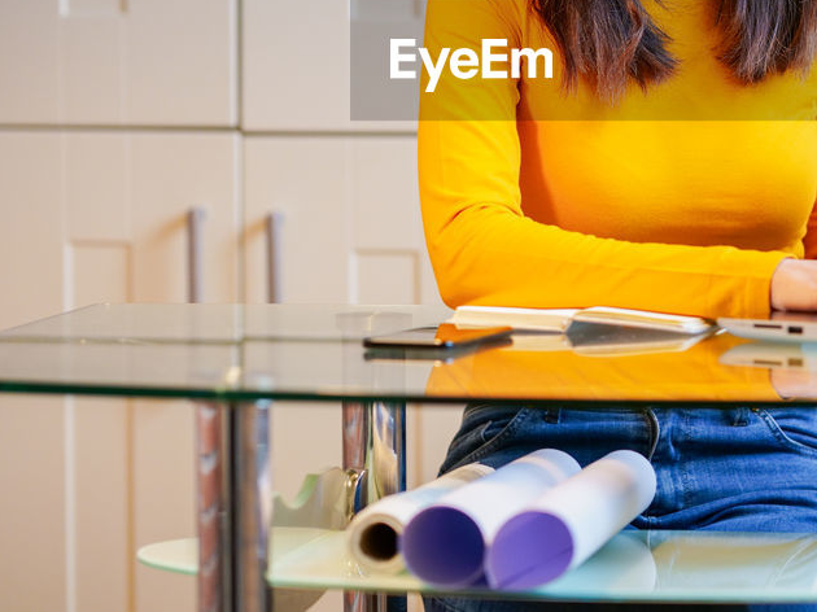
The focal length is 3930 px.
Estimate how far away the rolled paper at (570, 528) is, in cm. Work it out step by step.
Opposite edges: (488, 583), (652, 466)
Actual size ≈ 15.2 cm
Apparent size = √((652 − 488)² + (583 − 466)²) = 201 px
Depth = focal length × actual size / apparent size = 3930 × 15.2 / 201 = 297.2 cm
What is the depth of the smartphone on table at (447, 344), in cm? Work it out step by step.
Opposite edges: (361, 341), (513, 341)
Actual size ≈ 11.8 cm
Apparent size = 513 − 361 = 152 px
Depth = focal length × actual size / apparent size = 3930 × 11.8 / 152 = 305.1 cm
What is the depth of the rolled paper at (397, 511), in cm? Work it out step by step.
Opposite edges: (472, 463), (371, 568)
Actual size ≈ 11.0 cm
Apparent size = √((472 − 371)² + (568 − 463)²) = 146 px
Depth = focal length × actual size / apparent size = 3930 × 11.0 / 146 = 296.1 cm
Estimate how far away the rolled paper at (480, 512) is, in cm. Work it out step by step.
Opposite edges: (541, 449), (423, 581)
Actual size ≈ 13.3 cm
Apparent size = √((541 − 423)² + (581 − 449)²) = 177 px
Depth = focal length × actual size / apparent size = 3930 × 13.3 / 177 = 295.3 cm
